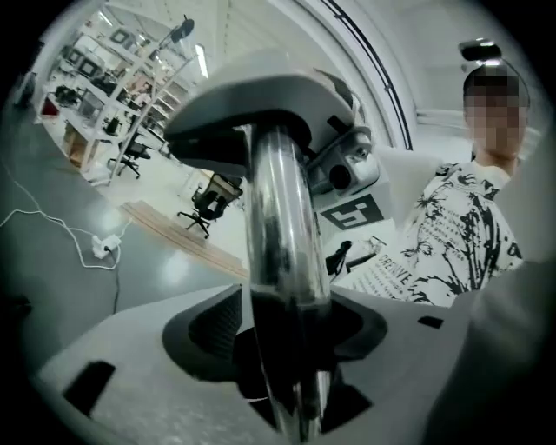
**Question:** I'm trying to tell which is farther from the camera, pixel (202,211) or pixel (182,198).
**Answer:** Pixel (182,198) is more distant.

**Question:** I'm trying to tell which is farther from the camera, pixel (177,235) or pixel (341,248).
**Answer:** Pixel (341,248) is more distant.

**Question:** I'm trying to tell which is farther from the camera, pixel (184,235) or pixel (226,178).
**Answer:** Pixel (226,178) is more distant.

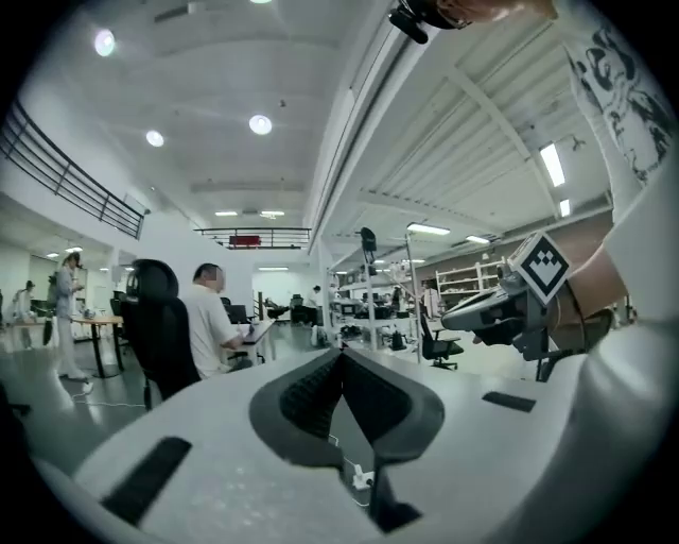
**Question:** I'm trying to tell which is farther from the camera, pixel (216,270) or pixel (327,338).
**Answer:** Pixel (327,338) is more distant.

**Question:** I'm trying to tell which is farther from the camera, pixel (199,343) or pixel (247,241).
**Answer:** Pixel (247,241) is more distant.

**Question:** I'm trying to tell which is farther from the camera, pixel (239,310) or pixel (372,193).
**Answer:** Pixel (372,193) is more distant.

